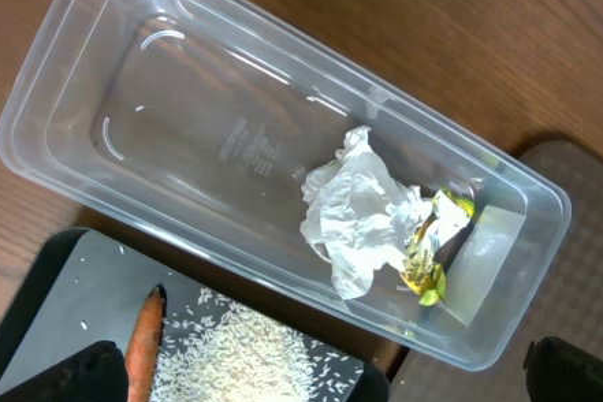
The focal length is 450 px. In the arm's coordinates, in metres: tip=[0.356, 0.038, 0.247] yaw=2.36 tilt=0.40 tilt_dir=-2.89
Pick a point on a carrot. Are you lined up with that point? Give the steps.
Carrot: pixel (142, 353)
Going straight down, the gripper lands at: (251, 212)
Gap right in the image ≈ -0.079 m
Gap up in the image ≈ -0.101 m
Image right, in the arm's axes = (cos(yaw), sin(yaw)) = (cos(2.36), sin(2.36)) = (-0.710, 0.704)
Image up, in the arm's axes = (-sin(yaw), cos(yaw)) = (-0.704, -0.710)
Move = gap right × image right + gap up × image up = -0.079 × (-0.710, 0.704) + (-0.101) × (-0.704, -0.710) = (0.127, 0.016) m
New position = tip + move = (0.356, 0.038) + (0.127, 0.016) = (0.483, 0.054) m
Length of the move = √(0.127² + 0.016²) = 0.128 m
Lined up (within 0.02 m)? 0.128 ≥ 0.02, so no
